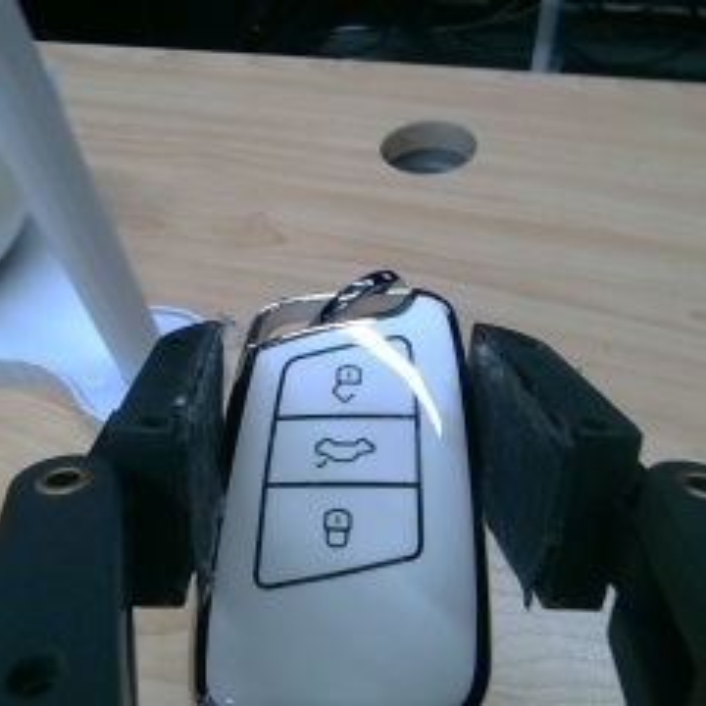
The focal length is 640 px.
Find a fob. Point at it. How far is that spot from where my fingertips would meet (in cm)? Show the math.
Where the fingertips would meet: pixel (343, 389), depth ≈ 11.2 cm
Fob: pixel (342, 613), depth ≈ 8.2 cm
Ahead = object depth - fingertip depth = 8.2 - 11.2 = -3.0 cm
Right of the fingertips ≈ -0.2 cm
Down from the fingertips ≈ 2.7 cm
Straight-line distance = √(ahead² + right² + down²) = √((-3.0)² + (-0.2)² + 2.7²) = 4.0 cm
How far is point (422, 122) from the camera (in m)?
0.356
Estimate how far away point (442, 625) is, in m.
0.081
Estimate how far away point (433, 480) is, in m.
0.090
